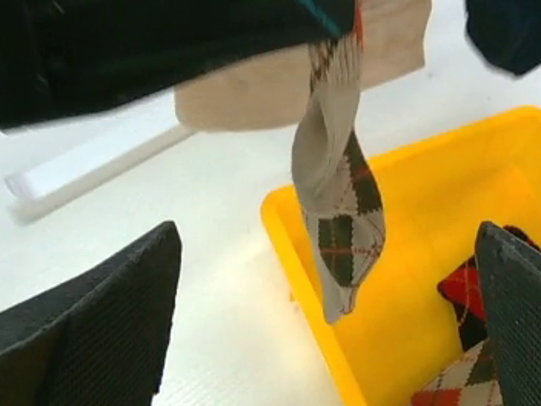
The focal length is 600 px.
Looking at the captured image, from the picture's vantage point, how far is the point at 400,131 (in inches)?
20.81

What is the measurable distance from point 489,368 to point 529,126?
19.5 cm

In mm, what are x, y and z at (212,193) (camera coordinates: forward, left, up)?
(497, 46, 9)

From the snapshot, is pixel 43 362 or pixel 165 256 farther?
pixel 165 256

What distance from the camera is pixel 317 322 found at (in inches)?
14.96

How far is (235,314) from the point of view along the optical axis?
17.48 inches

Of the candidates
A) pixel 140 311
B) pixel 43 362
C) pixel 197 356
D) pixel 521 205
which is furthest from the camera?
pixel 521 205

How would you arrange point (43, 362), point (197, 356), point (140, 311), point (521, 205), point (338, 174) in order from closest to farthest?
point (43, 362) < point (140, 311) < point (338, 174) < point (197, 356) < point (521, 205)

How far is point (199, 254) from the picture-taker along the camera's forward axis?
1.538ft

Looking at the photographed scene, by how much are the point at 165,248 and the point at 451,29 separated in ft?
1.76

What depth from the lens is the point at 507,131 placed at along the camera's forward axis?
464 millimetres

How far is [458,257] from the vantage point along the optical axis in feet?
1.51

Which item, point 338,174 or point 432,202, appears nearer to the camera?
point 338,174

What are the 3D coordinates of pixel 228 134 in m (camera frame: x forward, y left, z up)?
(0.527, 0.036, 0.060)

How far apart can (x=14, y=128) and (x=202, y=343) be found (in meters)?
0.33

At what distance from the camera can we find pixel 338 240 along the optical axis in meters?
0.21

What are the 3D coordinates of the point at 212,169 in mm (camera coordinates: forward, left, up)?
(508, 47, 28)

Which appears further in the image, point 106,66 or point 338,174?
point 338,174

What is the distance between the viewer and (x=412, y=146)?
44.4 centimetres

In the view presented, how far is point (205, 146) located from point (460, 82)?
25.0cm

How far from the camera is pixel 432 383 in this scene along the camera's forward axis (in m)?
0.40

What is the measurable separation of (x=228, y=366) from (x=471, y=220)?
8.68 inches

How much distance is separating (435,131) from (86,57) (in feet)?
1.46
